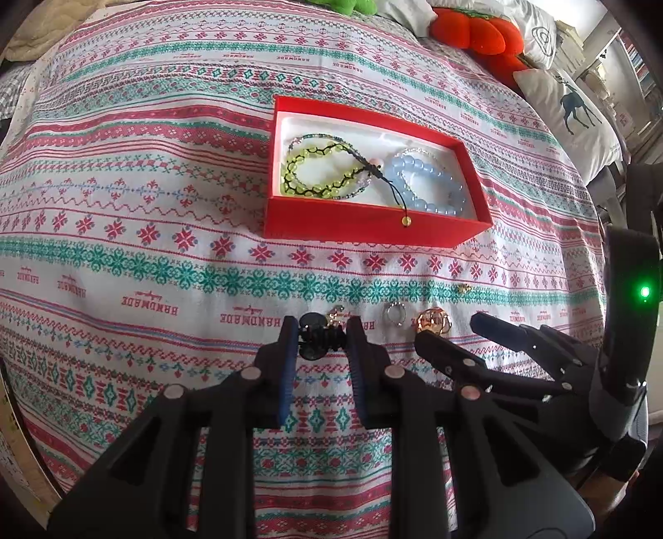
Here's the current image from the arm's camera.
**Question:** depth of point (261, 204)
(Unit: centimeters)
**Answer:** about 18.8 cm

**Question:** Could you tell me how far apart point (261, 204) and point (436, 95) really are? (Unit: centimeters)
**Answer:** about 32.8 cm

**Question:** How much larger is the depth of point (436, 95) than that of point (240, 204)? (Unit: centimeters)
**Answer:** about 12.2 cm

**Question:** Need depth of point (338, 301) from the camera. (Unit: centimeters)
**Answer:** about 18.0 cm

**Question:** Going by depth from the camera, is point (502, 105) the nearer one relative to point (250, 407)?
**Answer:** nope

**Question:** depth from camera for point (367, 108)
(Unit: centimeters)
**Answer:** about 23.5 cm

